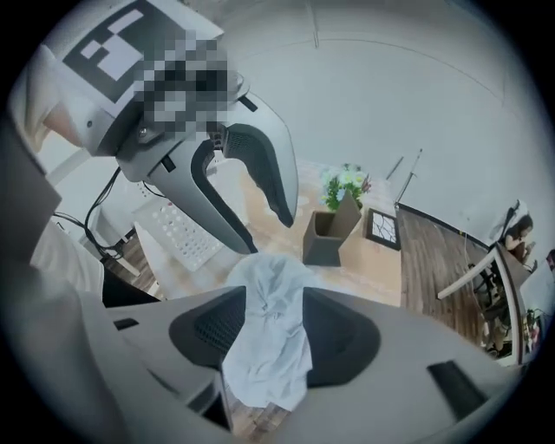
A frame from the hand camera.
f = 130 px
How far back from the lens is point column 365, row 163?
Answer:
Approximately 1.417 meters.
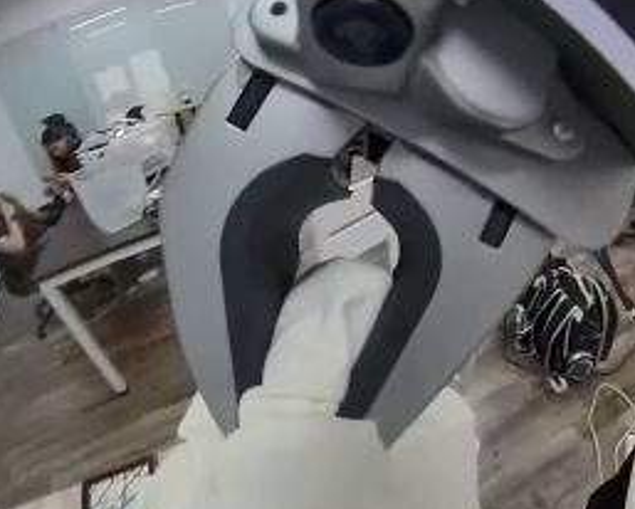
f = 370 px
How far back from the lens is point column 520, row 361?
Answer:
Approximately 1.481 meters.
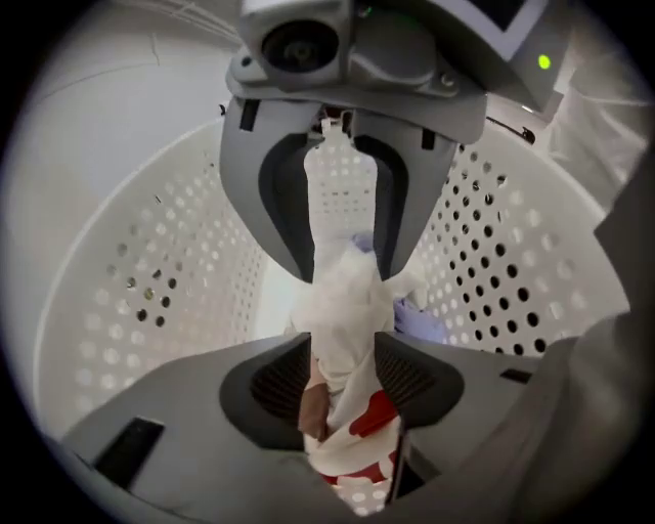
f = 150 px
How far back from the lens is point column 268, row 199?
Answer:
Approximately 0.100 meters.
